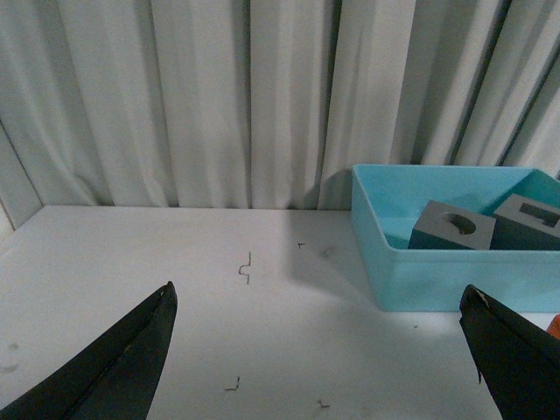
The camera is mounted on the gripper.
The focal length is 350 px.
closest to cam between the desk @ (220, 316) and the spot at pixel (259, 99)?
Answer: The desk @ (220, 316)
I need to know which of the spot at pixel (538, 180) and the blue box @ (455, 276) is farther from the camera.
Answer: The spot at pixel (538, 180)
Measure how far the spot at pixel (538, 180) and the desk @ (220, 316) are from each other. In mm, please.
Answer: About 549 millimeters
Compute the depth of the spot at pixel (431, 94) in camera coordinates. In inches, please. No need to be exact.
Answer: About 21 inches
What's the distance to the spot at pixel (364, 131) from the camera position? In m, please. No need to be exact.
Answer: About 0.55 meters
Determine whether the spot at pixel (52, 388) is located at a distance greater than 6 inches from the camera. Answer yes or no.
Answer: No
